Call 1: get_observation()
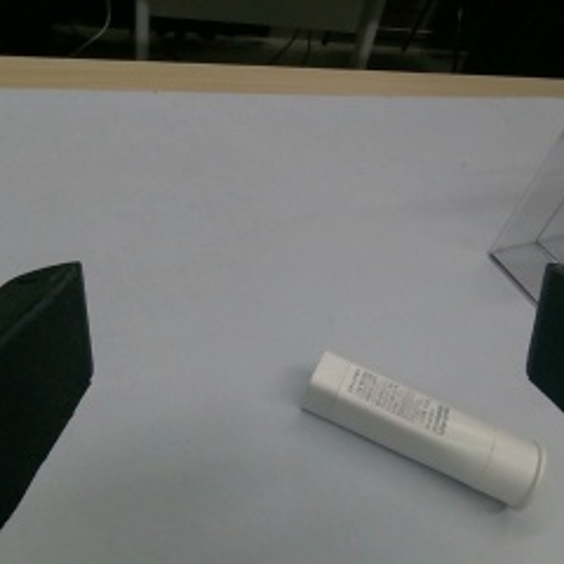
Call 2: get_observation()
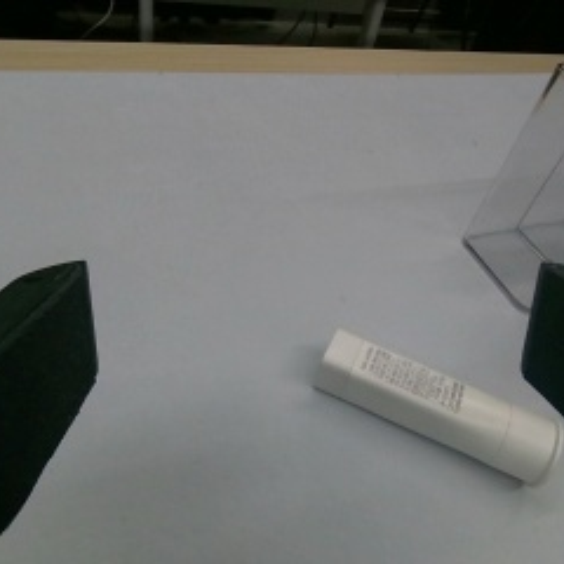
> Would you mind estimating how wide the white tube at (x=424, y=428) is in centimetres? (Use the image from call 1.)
2.5 cm
